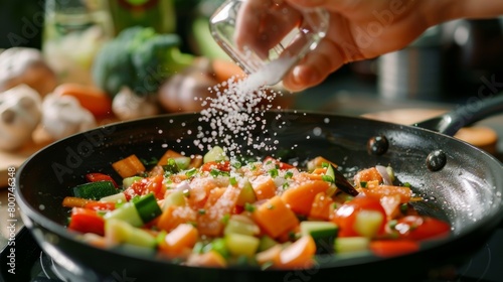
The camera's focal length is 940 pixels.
Give me the depth of the diced tomato at (422, 228).
[1] 295 mm
[2] 538 mm
[3] 162 mm
Answer: [2]
What's the depth of the broccoli floret at (138, 60) in this frame?
[1] 206 mm
[2] 440 mm
[3] 939 mm
[4] 96 mm
Answer: [3]
